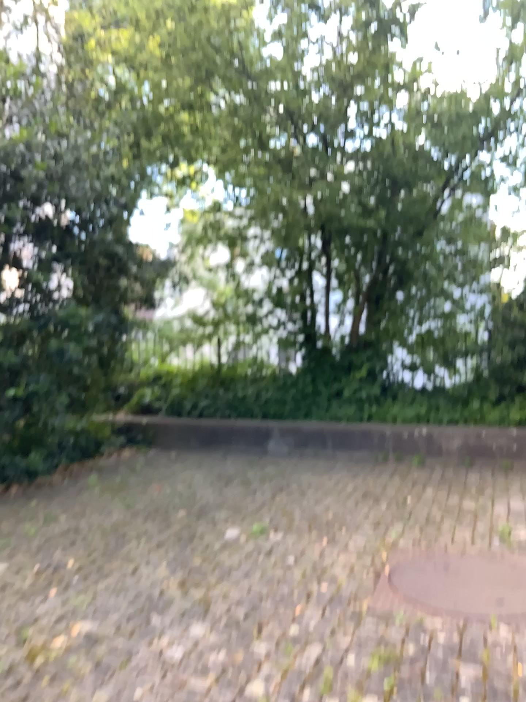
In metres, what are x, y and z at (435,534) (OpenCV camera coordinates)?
(1.09, 1.20, 3.69)

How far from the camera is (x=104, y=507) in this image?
4191mm

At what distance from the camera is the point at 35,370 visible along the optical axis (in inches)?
179

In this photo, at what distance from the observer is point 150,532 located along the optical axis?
372cm

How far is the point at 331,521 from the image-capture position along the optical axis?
3.94 m

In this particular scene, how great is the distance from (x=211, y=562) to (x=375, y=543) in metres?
1.01

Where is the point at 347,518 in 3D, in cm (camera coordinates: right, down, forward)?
(58, 119, 399)

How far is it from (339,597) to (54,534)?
6.10 ft

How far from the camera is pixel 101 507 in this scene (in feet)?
13.8

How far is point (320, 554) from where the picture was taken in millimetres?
3387

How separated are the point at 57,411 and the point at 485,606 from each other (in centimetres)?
326

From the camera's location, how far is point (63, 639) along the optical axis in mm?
2449

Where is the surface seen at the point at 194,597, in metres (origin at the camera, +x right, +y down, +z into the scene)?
(-0.32, 1.22, 2.83)

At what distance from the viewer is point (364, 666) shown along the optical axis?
7.29 feet

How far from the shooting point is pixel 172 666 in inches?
88.0
